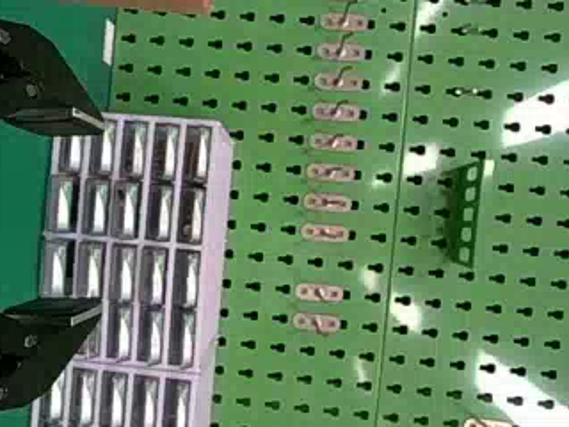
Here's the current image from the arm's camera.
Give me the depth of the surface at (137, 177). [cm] Approx. 54.2 cm
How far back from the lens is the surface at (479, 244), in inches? Approx. 25.0 in
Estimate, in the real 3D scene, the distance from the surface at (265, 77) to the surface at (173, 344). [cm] Approx. 50.8 cm
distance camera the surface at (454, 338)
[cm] Approx. 72.4 cm
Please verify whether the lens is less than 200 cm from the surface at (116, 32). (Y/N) Y
